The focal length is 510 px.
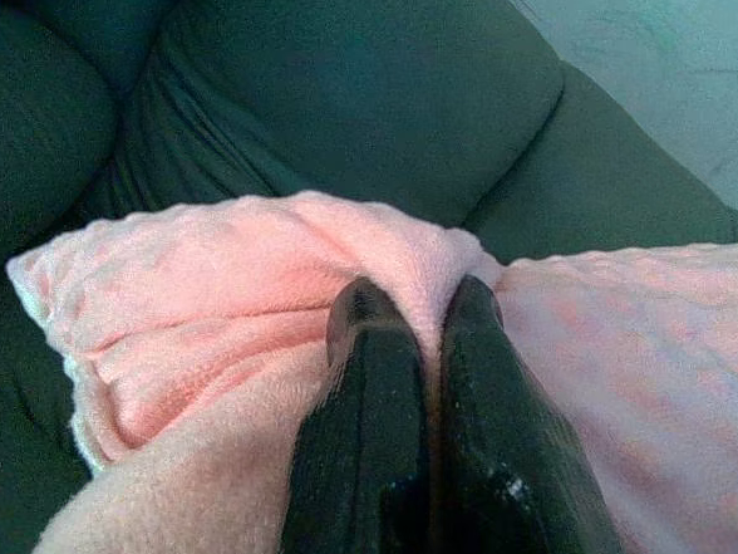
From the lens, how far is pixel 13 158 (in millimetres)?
460

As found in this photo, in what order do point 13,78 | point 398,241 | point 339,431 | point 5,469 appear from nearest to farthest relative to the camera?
1. point 339,431
2. point 398,241
3. point 5,469
4. point 13,78

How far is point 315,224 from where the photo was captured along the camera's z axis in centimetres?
11.8

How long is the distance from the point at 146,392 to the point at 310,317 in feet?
0.125

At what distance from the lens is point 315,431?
6.5cm

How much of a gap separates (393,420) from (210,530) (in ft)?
0.086

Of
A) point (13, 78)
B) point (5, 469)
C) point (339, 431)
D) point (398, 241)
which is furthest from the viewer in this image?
point (13, 78)

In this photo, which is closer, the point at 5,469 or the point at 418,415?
the point at 418,415

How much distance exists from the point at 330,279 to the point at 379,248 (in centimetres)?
1.6

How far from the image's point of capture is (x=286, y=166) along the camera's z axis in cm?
63.3

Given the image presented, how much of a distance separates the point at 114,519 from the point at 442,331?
51 millimetres

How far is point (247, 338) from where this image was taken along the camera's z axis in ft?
0.358

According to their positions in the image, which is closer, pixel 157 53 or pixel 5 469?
pixel 5 469

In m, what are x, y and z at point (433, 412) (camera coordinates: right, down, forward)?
(0.009, 0.020, 0.073)

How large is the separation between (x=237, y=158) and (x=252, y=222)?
52.2cm

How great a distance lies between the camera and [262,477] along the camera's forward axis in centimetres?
7.1

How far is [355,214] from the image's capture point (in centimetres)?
11.3

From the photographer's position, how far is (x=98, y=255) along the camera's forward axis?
0.153 m

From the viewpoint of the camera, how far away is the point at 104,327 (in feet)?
0.419

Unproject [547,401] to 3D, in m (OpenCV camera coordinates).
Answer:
(0.024, 0.017, 0.067)

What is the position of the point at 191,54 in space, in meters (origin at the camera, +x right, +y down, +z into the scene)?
(-0.202, -0.254, 0.577)

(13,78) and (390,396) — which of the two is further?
(13,78)

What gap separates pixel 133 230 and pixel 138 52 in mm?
538
